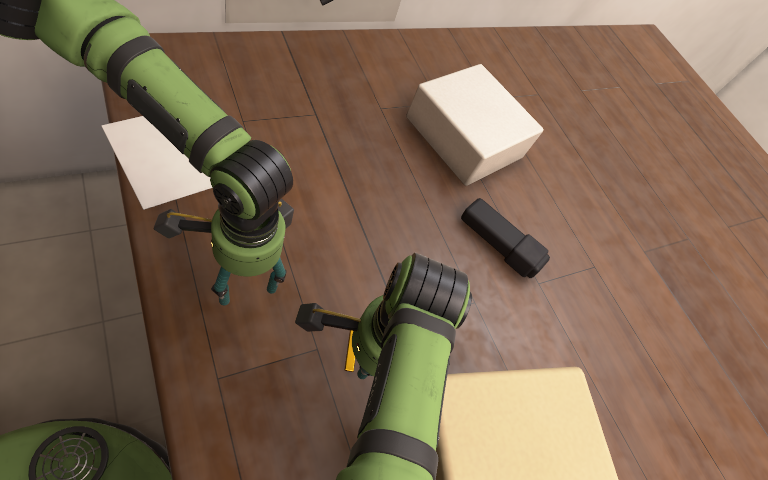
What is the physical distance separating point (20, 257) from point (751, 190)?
1949 mm

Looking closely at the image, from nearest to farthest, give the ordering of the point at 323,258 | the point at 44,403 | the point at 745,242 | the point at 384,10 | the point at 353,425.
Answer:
the point at 353,425 < the point at 323,258 < the point at 745,242 < the point at 44,403 < the point at 384,10

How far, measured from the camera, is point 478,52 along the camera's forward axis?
1185mm

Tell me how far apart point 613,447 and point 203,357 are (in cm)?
62.8

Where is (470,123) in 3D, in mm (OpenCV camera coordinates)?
(162, -218, 908)

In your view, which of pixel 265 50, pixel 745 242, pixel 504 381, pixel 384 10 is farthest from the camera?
pixel 384 10

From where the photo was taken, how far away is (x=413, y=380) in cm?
34.4

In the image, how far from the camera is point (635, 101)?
4.137 ft

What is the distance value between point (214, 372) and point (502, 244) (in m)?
0.512

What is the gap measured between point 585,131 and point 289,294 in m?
0.810

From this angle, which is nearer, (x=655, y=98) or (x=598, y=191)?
(x=598, y=191)

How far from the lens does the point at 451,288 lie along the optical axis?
0.414m

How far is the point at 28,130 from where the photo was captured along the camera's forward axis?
134.4cm

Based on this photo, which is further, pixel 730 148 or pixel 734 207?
pixel 730 148

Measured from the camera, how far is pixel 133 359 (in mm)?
1316

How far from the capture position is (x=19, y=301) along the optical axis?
131.3 centimetres

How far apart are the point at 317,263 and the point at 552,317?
0.417m

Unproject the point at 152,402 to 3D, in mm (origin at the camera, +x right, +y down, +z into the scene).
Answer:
(-609, 427, 1276)

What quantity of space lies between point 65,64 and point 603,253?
4.408 feet

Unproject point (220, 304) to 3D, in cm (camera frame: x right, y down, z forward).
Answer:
(-23.6, 9.3, 70.0)

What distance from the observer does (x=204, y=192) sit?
0.786m

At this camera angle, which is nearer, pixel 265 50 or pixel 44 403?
pixel 265 50

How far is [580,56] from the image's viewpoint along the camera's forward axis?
4.268 feet
